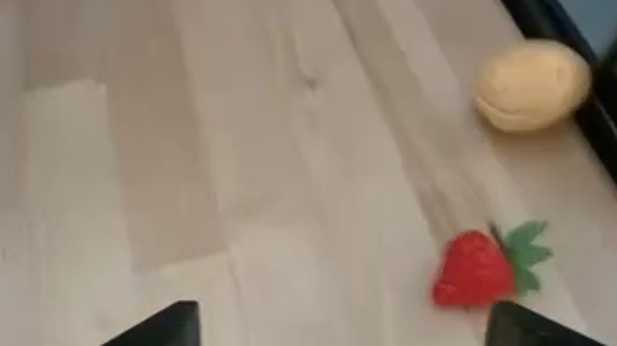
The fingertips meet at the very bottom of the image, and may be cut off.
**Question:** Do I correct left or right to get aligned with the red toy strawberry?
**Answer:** right

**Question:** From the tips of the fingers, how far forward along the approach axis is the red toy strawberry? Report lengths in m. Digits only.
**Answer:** 0.111

